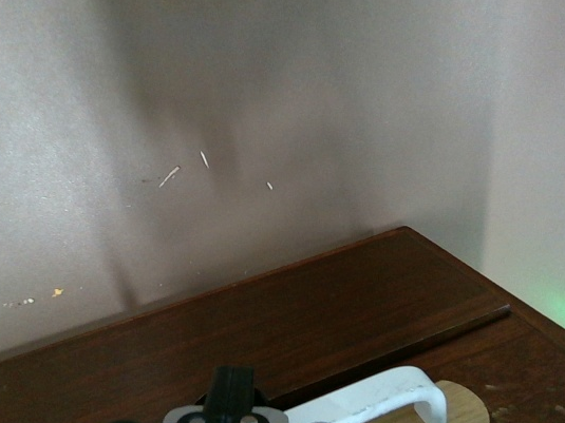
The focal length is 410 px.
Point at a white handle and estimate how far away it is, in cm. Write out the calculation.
Position in the image: (398, 387)
Opposite edges: (309, 401), (444, 398)
Span in the image = √((444 - 309)² + (401 - 398)²) = 135 px
Physical span ≈ 5.4 cm
Distance from the camera = focal length × physical span / span in the image = 410 × 5.4 / 135 = 16.4 cm
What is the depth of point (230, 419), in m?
0.121
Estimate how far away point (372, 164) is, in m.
0.288
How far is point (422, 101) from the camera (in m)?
0.279
